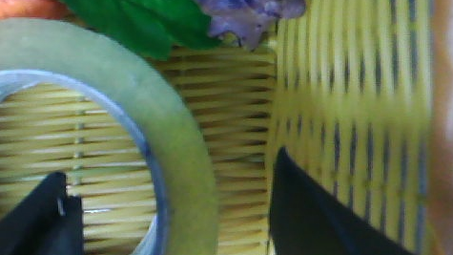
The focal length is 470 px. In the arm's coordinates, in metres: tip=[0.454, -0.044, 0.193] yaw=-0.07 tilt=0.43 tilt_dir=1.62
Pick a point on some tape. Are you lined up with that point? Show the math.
Tape: at (186, 172)
Going straight down, the gripper lands at: (178, 193)
Error right in the picture: about 0.003 m
Error up in the picture: about 0.006 m
Picture right, in the arm's axes = (cos(yaw), sin(yaw)) = (cos(-0.07), sin(-0.07)) = (0.998, -0.070)
Picture up, in the arm's axes = (-sin(yaw), cos(yaw)) = (0.070, 0.998)
Move = error right * picture right + error up * picture up = 0.003 * (0.998, -0.070) + 0.006 * (0.070, 0.998) = (0.003, 0.006) m
Target = tip + move = (0.454, -0.044) + (0.003, 0.006) = (0.457, -0.038) m
Distance to move = sqrt(0.003^2 + 0.006^2) = 0.007 m
Lined up (within 0.02 m)? 0.007 < 0.02, so yes
